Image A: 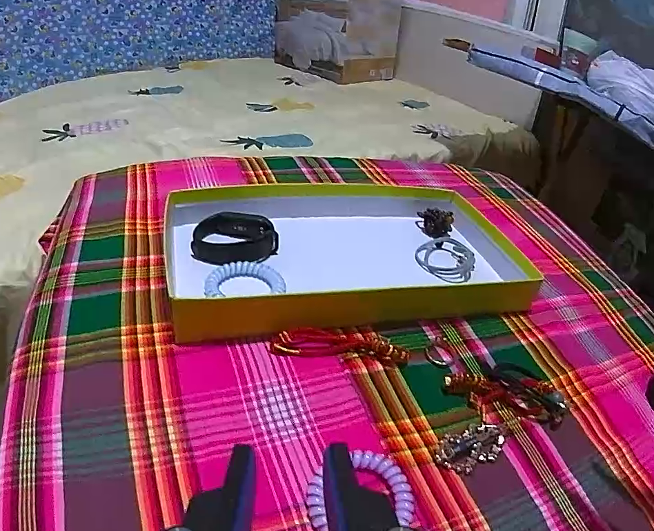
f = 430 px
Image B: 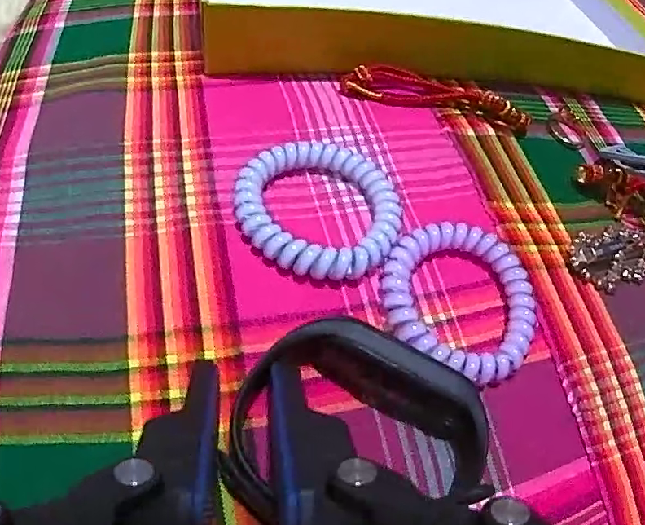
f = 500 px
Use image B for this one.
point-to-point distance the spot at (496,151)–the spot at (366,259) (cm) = 8.9
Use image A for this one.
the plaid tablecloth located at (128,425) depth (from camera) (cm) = 18.6
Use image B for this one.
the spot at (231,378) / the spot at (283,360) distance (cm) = 1.6
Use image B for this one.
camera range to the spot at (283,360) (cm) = 12.4
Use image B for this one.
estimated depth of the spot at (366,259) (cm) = 14.6
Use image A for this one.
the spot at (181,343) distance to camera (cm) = 24.0
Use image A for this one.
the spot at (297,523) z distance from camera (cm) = 16.1
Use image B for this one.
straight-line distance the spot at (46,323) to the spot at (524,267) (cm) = 15.3
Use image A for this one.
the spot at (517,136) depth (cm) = 119.6
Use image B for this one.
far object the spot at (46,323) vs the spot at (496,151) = spot at (496,151)
